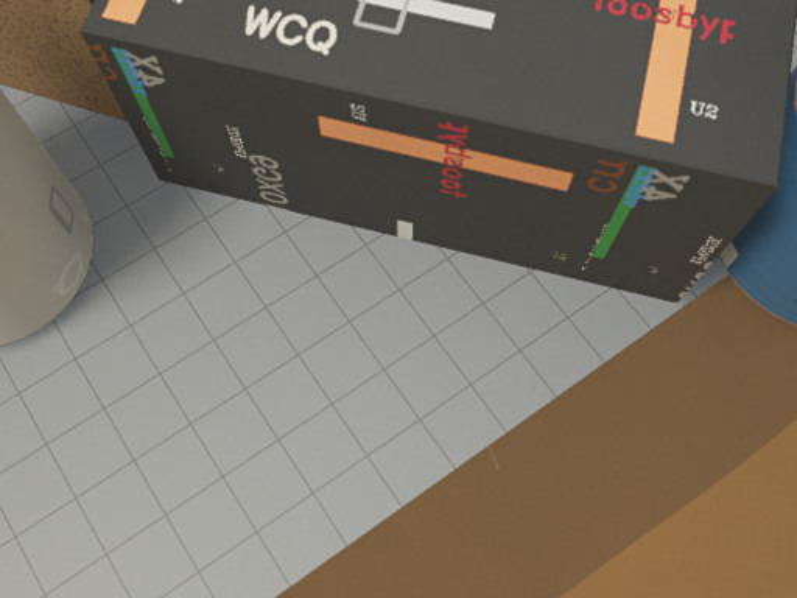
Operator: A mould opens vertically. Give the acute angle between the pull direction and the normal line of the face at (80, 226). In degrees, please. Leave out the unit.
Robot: 90
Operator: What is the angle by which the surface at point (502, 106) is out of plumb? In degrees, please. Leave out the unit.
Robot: 90
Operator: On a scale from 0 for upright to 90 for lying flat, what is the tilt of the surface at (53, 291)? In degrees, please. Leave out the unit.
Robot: 0
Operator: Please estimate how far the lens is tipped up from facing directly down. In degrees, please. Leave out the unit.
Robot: 22
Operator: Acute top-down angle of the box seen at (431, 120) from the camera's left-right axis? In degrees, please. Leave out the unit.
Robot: 15
